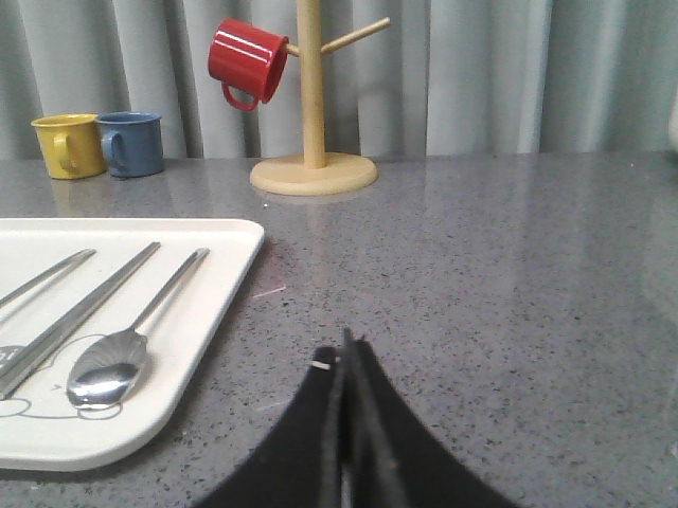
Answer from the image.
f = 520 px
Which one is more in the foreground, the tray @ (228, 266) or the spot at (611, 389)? the spot at (611, 389)
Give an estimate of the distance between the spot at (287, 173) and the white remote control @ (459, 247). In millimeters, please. I can't spot any white remote control.
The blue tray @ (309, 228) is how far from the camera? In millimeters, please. The camera can't see the blue tray from here.
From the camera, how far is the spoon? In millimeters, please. 276 mm
